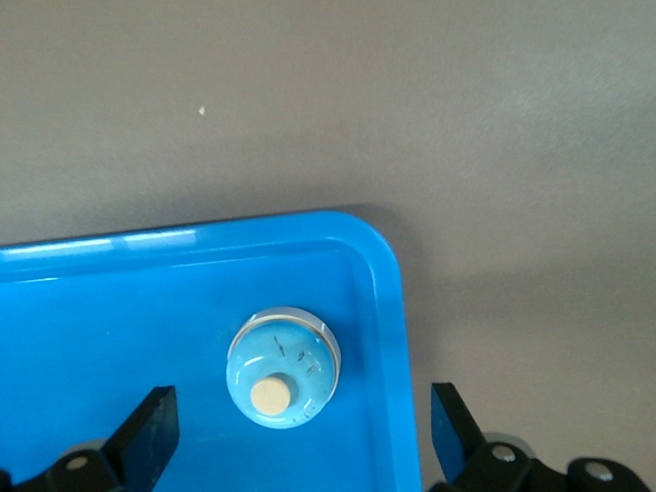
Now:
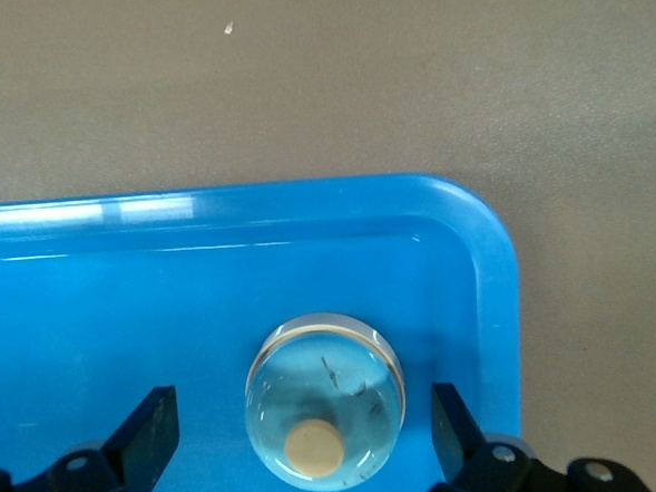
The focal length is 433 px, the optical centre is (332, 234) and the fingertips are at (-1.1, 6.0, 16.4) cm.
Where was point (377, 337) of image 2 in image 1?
[314, 320]
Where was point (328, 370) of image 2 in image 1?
[279, 345]
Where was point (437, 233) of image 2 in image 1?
[350, 250]
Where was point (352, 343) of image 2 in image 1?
[296, 326]
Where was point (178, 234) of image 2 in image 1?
[172, 257]
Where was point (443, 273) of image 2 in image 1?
[358, 276]
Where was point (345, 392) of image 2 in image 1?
[290, 358]
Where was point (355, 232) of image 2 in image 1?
[297, 250]
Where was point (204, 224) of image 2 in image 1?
[192, 249]
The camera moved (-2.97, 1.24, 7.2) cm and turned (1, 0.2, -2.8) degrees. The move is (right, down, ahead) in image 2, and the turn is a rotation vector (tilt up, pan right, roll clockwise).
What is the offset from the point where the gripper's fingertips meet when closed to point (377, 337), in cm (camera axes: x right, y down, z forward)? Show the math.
Match in image 1: (314, 320)
Lens distortion: small
Corrected for the turn = (314, 320) rotated by (-1, -0.2, 2.8) degrees = (308, 327)
Parallax in x = 308 - 377 = -69 px
Pixels from centre = 308 - 332 = -24 px
Depth = (focal length * move right - pixels from centre * move ahead) / parallax = (433 * (-2.97) - (-24) * 7.2) / (-69) = (-1286.01 - (-172.8)) / (-69) = -1113.21 / (-69) = 16.1 cm
Right of the camera = (x - centre x) * depth / focal length = (377 - 332) * 16.1 / 433 = 1.7 cm
Down from the camera = (y - centre y) * depth / focal length = (337 - 234) * 16.1 / 433 = 3.8 cm
Offset = (right, down, depth) - fingertips = (1.7, 3.8, 16.1) - (-1.1, 6.0, 16.4) = (2.8, -2.2, -0.3) cm
Between the fingers? no
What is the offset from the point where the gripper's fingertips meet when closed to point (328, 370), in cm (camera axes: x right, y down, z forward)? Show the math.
Match in image 1: (279, 345)
Lens distortion: small
Corrected for the turn = (279, 345) rotated by (-1, -0.2, 2.8) degrees = (272, 350)
Parallax in x = 272 - 328 = -56 px
Pixels from centre = 272 - 332 = -60 px
Depth = (focal length * move right - pixels from centre * move ahead) / parallax = (433 * (-2.97) - (-60) * 7.2) / (-56) = (-1286.01 - (-432)) / (-56) = -854.01 / (-56) = 15.3 cm
Right of the camera = (x - centre x) * depth / focal length = (328 - 332) * 15.3 / 433 = -0.1 cm
Down from the camera = (y - centre y) * depth / focal length = (370 - 234) * 15.3 / 433 = 4.8 cm
Offset = (right, down, depth) - fingertips = (-0.1, 4.8, 15.3) - (-1.1, 6.0, 16.4) = (1.0, -1.2, -1.1) cm
Between the fingers? maybe
